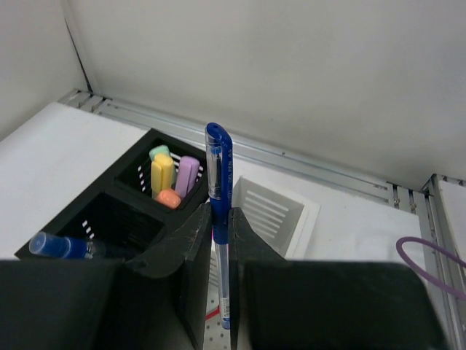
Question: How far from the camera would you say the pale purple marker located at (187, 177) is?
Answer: Roughly 316 millimetres.

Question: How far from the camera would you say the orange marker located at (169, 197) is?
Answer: Roughly 275 millimetres.

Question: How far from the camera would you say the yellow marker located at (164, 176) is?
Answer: Roughly 303 millimetres.

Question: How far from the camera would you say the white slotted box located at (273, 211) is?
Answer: Roughly 323 millimetres.

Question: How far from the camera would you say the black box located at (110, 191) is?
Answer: Roughly 277 millimetres.

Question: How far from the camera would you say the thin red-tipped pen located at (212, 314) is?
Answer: Roughly 315 millimetres.

